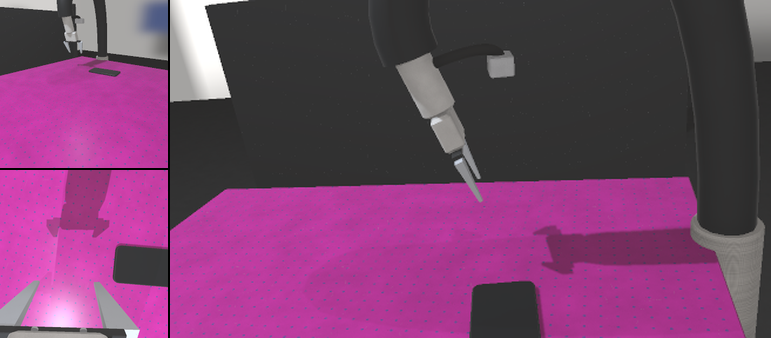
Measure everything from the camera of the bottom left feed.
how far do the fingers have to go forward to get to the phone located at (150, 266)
88 mm
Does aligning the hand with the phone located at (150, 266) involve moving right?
yes
